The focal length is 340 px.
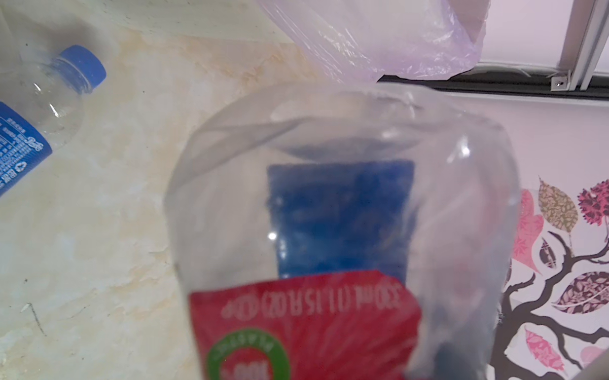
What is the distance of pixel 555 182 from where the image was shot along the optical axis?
0.61 m

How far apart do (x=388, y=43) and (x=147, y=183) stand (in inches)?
11.93

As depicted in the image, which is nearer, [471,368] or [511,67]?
[471,368]

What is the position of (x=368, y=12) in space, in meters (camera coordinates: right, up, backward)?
(0.028, 0.072, -0.142)

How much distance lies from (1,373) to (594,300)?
2.577ft

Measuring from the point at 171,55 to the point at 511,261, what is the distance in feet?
2.15

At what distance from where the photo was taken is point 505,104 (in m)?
0.68

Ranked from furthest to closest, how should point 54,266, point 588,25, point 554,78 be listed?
point 554,78, point 588,25, point 54,266

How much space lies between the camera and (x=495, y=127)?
0.67m

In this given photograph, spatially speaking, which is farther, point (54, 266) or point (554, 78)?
point (554, 78)

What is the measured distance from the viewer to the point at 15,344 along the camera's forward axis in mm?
312

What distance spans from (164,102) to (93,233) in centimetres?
13.6

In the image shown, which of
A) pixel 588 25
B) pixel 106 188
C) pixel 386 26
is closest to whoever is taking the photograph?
pixel 386 26

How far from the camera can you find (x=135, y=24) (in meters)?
0.31

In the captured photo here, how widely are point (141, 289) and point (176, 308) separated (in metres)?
0.06

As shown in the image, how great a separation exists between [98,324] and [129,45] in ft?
0.82

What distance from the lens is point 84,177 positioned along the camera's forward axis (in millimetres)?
328

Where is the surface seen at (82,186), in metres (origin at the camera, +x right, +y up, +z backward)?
(-0.192, 0.004, -0.327)

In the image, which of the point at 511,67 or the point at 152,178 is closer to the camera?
the point at 152,178

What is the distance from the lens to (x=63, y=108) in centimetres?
26.5

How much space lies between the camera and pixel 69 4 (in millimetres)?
294

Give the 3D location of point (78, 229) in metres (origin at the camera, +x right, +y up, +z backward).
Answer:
(-0.197, -0.032, -0.331)

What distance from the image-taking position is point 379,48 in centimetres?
16.1
